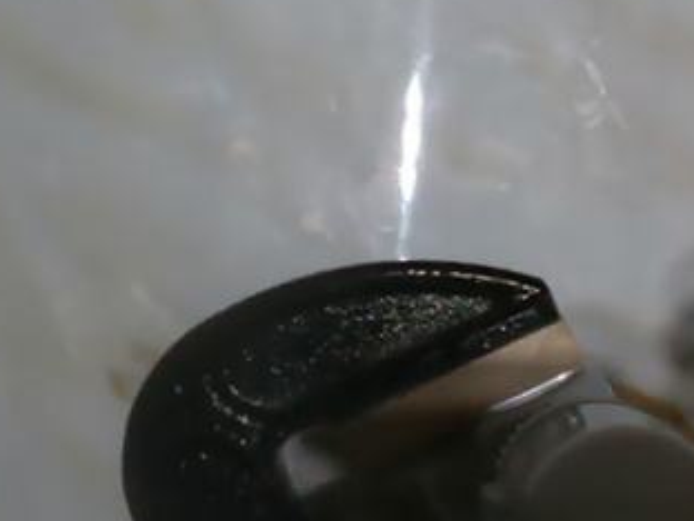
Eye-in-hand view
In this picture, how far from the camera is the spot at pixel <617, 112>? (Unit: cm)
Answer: Approx. 31 centimetres.
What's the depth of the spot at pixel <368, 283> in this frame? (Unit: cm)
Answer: Approx. 28 centimetres.
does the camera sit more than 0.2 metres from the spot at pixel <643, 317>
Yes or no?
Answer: Yes.
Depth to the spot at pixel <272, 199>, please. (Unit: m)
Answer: Approx. 0.31 metres.
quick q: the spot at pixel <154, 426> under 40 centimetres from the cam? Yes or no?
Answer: Yes.
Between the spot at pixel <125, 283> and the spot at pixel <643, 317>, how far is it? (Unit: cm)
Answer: Approx. 16 centimetres.
